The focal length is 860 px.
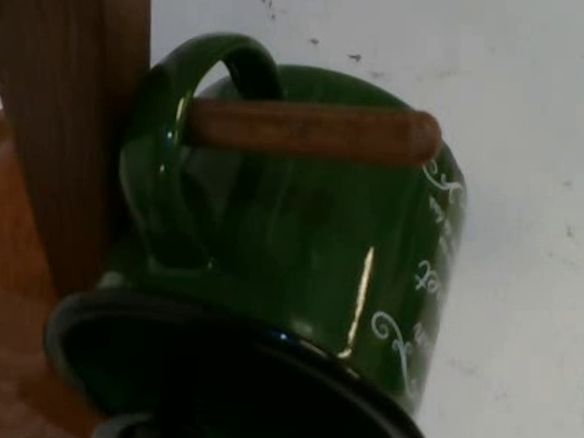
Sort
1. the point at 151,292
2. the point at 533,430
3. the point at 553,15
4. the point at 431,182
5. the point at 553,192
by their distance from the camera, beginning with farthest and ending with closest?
1. the point at 553,15
2. the point at 553,192
3. the point at 533,430
4. the point at 431,182
5. the point at 151,292

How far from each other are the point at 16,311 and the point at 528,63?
0.233 metres

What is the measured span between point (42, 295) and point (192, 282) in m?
0.128

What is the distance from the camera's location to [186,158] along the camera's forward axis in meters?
0.178

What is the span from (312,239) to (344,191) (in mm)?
15

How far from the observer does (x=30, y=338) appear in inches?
10.86

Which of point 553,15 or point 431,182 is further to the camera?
point 553,15

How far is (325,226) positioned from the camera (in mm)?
180

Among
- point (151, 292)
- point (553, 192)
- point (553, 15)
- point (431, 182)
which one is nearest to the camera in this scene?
point (151, 292)

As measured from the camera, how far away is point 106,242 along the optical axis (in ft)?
0.674

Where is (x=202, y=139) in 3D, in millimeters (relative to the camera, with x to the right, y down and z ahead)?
(-17, -15, 161)

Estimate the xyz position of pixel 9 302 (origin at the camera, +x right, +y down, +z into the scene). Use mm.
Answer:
(-92, 27, 278)

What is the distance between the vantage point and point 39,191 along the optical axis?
0.193 metres

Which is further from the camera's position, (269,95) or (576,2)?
(576,2)

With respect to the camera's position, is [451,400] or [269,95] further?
[451,400]

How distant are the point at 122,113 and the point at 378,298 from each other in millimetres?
64

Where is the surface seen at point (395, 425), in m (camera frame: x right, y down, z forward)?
(0.021, 0.042, 0.176)

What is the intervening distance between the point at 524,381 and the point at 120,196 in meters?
0.188

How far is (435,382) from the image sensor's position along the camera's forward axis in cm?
30.9

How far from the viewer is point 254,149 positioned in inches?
6.18

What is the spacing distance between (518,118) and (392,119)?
0.773 ft

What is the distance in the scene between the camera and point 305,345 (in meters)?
0.167

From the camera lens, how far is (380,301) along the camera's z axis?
17.9 centimetres
